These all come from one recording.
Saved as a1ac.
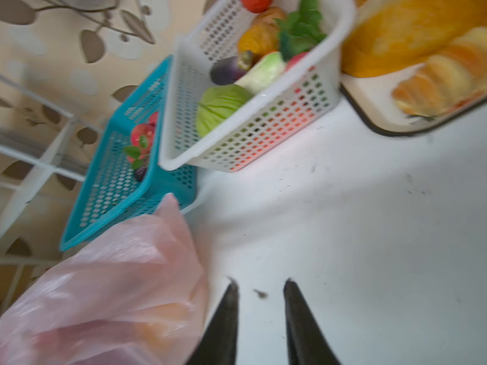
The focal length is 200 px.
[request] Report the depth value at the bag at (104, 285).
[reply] I'd say 0.171 m.
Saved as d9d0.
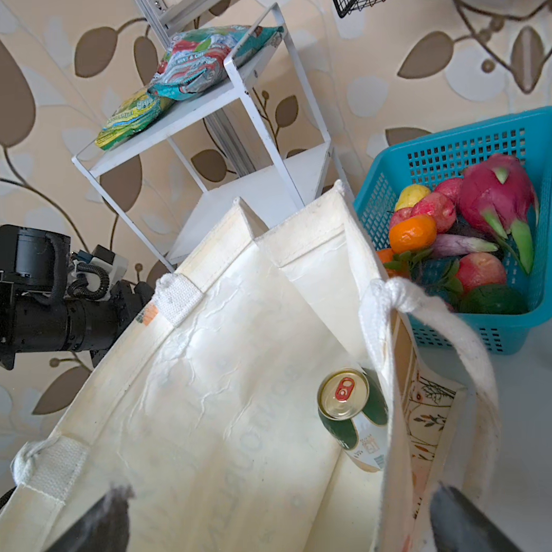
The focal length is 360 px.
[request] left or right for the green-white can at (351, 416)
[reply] I'm going with right.
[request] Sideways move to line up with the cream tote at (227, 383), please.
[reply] 0.049 m left, approximately.
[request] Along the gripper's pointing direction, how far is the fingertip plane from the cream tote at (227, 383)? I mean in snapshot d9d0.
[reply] Approx. 0.220 m.
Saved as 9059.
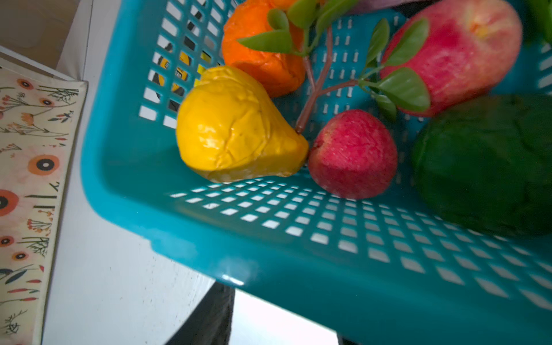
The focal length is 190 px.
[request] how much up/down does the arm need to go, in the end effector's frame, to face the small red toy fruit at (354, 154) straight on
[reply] 0.045 m up in the wrist view.
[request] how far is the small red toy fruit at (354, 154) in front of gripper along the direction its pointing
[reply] Roughly 0.039 m.
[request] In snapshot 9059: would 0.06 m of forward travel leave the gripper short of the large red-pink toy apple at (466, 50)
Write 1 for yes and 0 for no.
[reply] 0
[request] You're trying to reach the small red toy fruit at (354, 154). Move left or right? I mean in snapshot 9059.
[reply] Easy: right.
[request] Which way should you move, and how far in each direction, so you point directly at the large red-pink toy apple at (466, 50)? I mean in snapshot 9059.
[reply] About 0.093 m right and 0.093 m up.
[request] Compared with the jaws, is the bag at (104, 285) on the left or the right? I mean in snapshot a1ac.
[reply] Left, as far as I can tell.
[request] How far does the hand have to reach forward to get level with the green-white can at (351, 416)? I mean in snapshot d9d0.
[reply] About 0.189 m along the axis.
